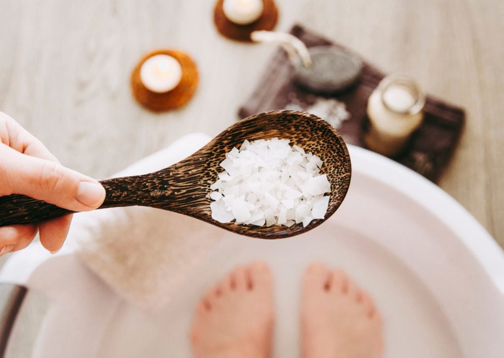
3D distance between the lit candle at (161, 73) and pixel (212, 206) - 287 mm
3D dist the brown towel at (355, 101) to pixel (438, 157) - 127 mm
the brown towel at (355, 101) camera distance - 754 mm
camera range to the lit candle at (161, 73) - 764 mm
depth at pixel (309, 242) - 782 mm
